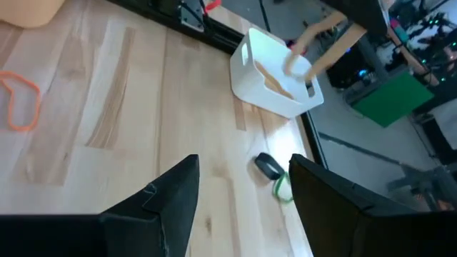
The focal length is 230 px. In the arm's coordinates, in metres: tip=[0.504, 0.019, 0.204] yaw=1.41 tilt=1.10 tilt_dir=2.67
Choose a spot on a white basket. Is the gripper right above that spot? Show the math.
White basket: at (259, 48)
Where the gripper would land: (136, 244)
Error right in the picture ≈ 0.150 m
Error up in the picture ≈ 0.385 m
Picture right, in the arm's axes = (cos(yaw), sin(yaw)) = (cos(1.41), sin(1.41)) = (0.160, 0.987)
Picture up, in the arm's axes = (-sin(yaw), cos(yaw)) = (-0.987, 0.160)
Move = error right · picture right + error up · picture up = 0.150 · (0.160, 0.987) + 0.385 · (-0.987, 0.160) = (-0.356, 0.210) m
New position = tip + move = (0.504, 0.019) + (-0.356, 0.210) = (0.148, 0.229) m
Distance to move = √((-0.356)² + 0.210²) = 0.413 m
Lined up (within 0.02 m)? 0.413 ≥ 0.02, so no
